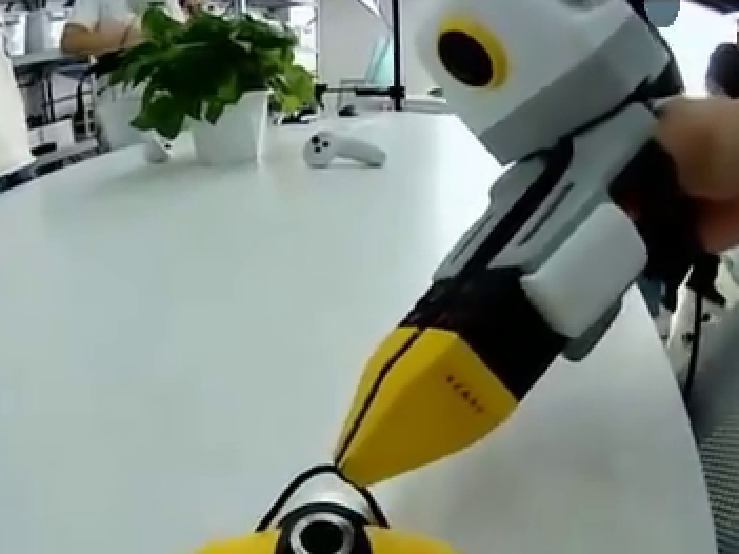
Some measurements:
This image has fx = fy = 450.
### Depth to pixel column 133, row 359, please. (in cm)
Around 22.3 cm.

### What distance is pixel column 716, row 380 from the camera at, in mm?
The depth is 198 mm.

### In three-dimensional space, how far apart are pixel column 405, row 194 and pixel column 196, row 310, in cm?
My estimate is 32.8 cm.

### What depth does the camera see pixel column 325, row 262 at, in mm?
346 mm or so.

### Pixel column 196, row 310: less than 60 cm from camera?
yes

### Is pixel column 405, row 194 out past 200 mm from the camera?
yes

